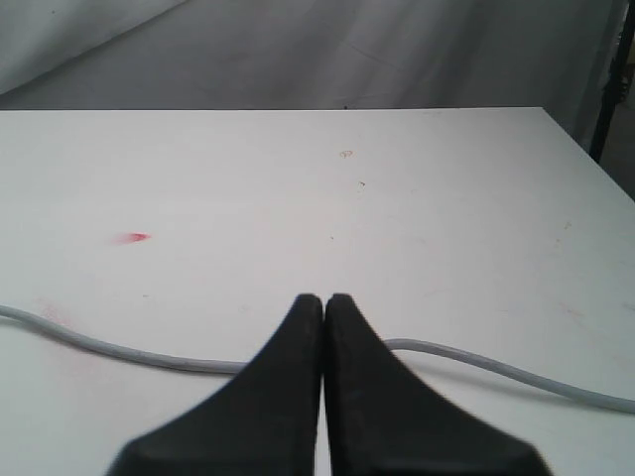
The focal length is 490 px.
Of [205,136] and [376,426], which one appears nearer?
[376,426]

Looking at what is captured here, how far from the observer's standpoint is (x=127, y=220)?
17.92 inches

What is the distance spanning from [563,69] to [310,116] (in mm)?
567

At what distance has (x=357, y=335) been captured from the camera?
0.307 ft

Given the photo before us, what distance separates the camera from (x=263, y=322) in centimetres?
35.2

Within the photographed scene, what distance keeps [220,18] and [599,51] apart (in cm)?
69.0

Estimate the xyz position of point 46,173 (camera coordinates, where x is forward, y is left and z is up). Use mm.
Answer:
(524, 287, 47)

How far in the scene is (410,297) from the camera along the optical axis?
1.223ft

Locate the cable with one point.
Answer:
(475, 362)

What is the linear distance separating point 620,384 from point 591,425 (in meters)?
0.04

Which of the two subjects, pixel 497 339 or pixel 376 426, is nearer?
pixel 376 426

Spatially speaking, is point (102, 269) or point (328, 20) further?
point (328, 20)

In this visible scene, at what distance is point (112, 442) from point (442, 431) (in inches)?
10.84

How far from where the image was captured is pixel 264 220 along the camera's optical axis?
45.6cm

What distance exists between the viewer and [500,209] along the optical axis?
1.536 ft

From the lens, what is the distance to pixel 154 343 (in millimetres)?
336

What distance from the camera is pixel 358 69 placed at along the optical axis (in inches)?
36.04

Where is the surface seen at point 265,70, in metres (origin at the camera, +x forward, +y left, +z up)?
(0.908, 0.095, 0.271)
